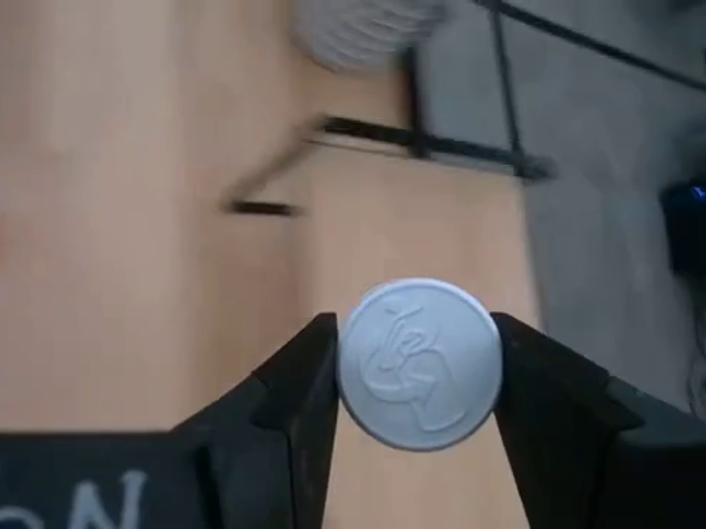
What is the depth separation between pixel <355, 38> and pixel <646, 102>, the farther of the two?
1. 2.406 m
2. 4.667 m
1. 2.406 m
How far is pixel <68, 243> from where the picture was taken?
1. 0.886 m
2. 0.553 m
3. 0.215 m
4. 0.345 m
4. 0.345 m
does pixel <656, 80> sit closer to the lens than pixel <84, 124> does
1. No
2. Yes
1. No
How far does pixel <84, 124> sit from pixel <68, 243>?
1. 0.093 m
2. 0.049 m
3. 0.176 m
1. 0.093 m
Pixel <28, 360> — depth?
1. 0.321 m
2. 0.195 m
1. 0.321 m
